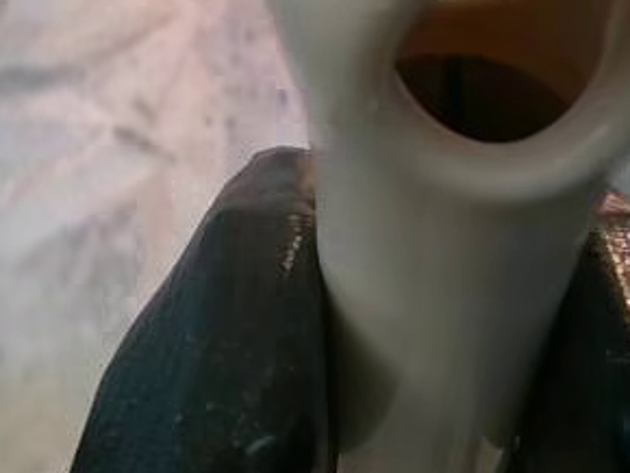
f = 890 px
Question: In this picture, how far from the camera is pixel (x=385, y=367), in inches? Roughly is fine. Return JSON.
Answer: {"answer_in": 3}

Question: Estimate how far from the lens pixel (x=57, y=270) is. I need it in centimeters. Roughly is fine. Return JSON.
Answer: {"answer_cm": 110}

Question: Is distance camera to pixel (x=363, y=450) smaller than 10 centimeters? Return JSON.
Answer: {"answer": true}

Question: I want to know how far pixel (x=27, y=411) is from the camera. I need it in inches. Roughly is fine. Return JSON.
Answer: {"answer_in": 38}

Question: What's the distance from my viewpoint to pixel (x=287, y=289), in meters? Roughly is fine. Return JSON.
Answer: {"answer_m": 0.07}

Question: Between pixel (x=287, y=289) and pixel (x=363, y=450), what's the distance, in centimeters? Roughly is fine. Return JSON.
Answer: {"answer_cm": 2}

